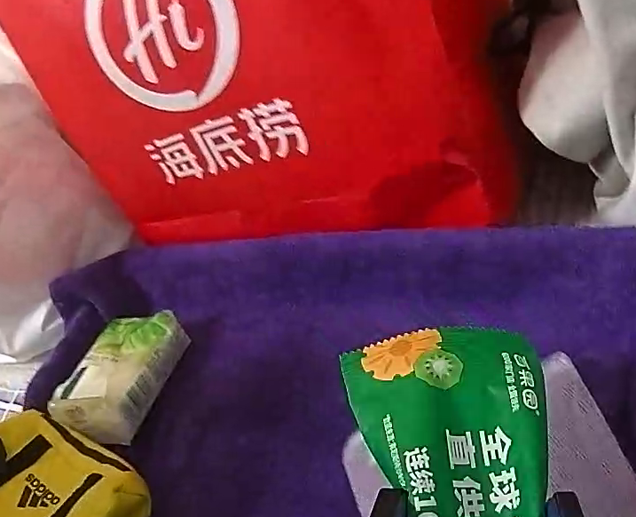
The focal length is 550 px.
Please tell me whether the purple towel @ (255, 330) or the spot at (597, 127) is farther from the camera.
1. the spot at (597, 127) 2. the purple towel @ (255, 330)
2
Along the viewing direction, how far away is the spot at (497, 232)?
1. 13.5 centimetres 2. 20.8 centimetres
2
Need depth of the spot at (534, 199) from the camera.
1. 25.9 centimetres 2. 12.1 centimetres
1
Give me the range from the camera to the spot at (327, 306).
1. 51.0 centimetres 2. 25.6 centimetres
2
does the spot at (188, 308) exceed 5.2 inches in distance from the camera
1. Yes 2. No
1
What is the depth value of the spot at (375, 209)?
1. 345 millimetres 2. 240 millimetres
2
